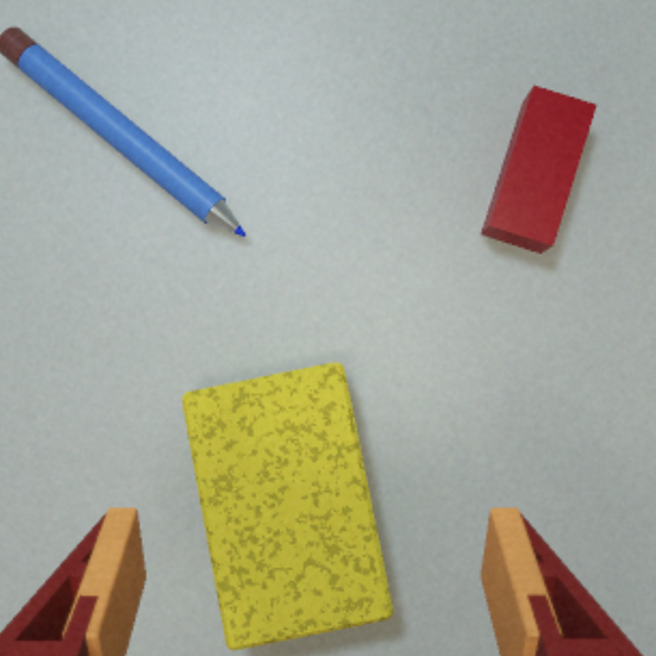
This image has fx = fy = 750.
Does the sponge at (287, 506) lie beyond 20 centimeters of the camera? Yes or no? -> Yes
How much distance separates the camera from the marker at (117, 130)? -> 34.5 centimeters
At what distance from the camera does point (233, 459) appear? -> 31.4 centimeters
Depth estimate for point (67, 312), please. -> 35.5 centimeters
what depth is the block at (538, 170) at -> 33.3 centimeters
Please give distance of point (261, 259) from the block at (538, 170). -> 13.3 centimeters
